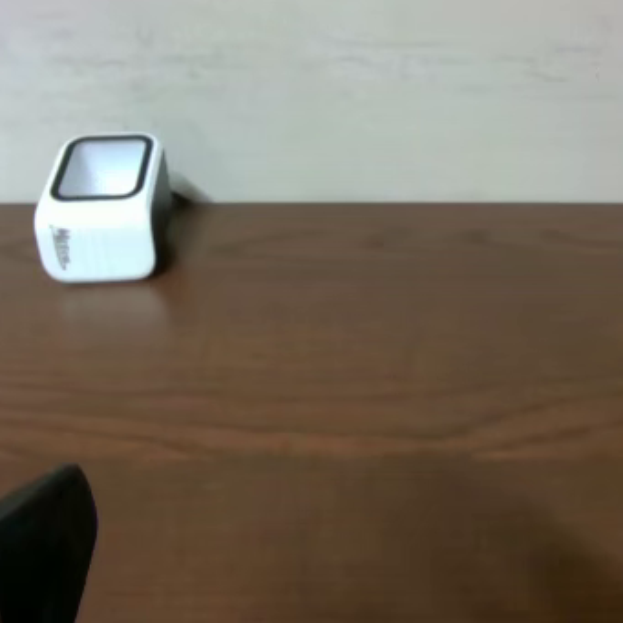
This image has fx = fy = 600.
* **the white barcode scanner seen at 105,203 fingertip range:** 43.1cm
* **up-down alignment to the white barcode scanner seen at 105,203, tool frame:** down: 5.6cm
